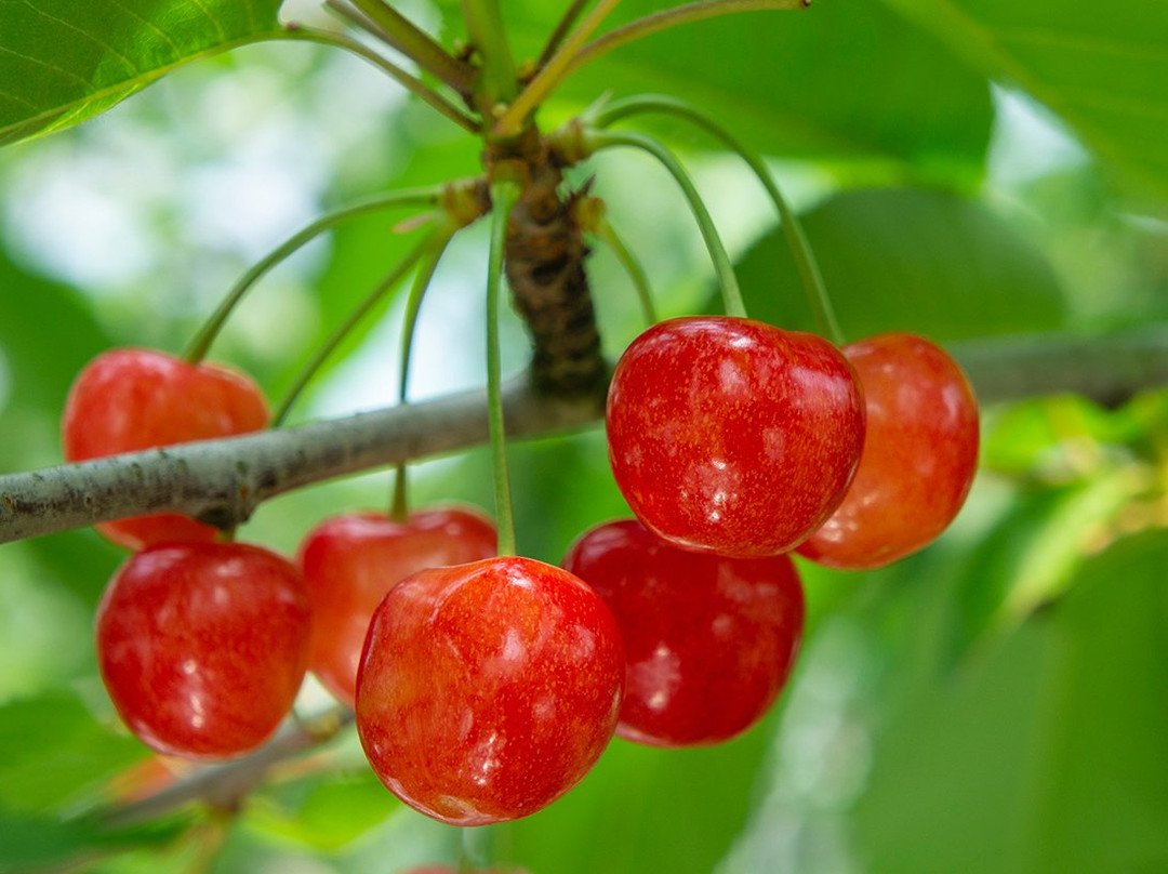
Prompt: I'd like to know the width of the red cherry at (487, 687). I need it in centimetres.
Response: 2.2 cm or so.

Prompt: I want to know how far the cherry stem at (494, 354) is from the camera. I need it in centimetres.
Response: The camera is 15.8 cm from the cherry stem at (494, 354).

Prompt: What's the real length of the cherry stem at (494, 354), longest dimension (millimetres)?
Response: About 33 mm, I think.

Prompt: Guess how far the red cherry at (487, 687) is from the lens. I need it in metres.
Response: The camera is 0.142 m from the red cherry at (487, 687).

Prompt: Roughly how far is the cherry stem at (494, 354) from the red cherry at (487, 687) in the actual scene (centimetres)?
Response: Around 3.1 cm.

